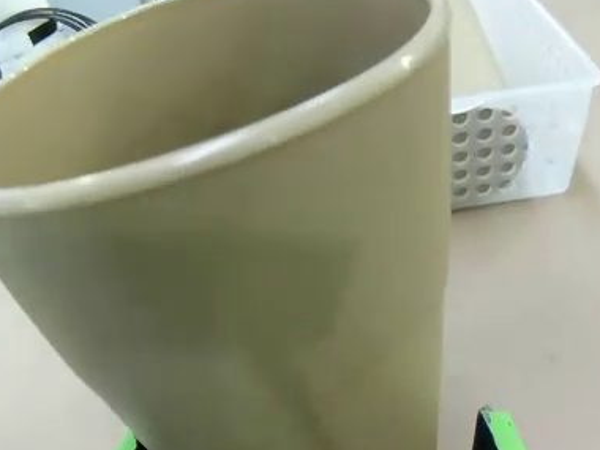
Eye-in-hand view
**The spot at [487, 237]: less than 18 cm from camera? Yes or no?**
No

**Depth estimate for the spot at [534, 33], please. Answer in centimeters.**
30.4

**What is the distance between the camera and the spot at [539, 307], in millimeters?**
232

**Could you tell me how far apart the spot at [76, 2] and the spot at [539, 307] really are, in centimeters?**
427.7

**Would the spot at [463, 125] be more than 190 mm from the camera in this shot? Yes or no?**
Yes

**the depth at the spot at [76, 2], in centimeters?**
376.9

